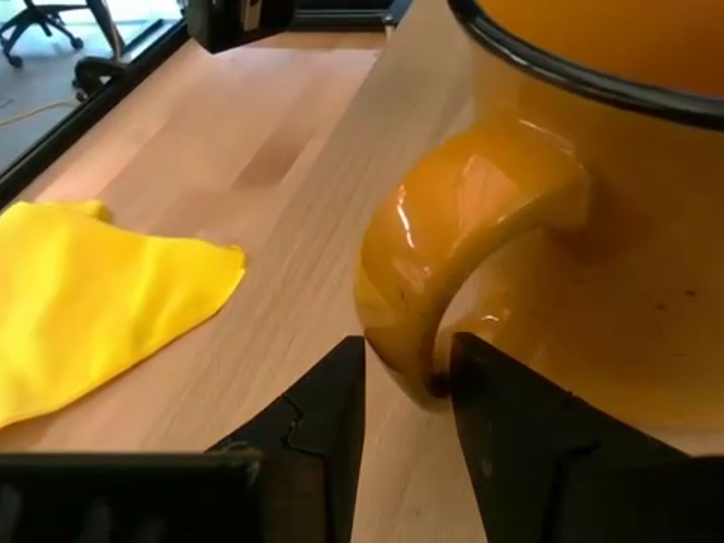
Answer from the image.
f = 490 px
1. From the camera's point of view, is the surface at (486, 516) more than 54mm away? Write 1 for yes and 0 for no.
1
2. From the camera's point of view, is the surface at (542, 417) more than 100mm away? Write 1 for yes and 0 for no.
0
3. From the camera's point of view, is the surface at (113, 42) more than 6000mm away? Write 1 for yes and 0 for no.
0
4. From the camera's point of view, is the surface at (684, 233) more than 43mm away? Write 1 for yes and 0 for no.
1
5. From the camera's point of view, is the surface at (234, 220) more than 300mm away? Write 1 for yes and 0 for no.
1
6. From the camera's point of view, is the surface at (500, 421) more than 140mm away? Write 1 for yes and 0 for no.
0
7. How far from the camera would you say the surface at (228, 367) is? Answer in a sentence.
That's 160mm.
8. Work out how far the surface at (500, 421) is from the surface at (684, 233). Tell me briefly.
Roughly 50mm in a straight line.
